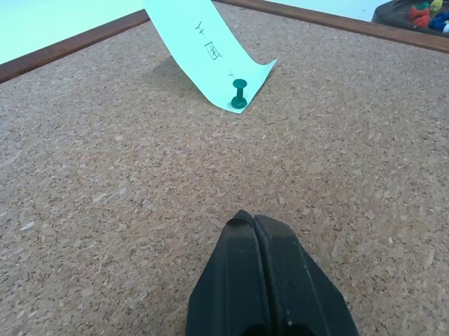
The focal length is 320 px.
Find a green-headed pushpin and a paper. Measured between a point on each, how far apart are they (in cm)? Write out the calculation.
Green-headed pushpin: at (239, 102), depth: about 15.9 cm
Paper: at (202, 44), depth: about 17.1 cm
Offset across the image: about 4.0 cm
Depth offset = 17.1 - 15.9 = 1.2 cm
Total distance = sqrt(offset across the image^2 + depth offset^2) = sqrt(4.0^2 + 1.2^2) = 4.2 cm
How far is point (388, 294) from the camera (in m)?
0.094
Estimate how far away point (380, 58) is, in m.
0.195
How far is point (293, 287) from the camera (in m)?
0.065
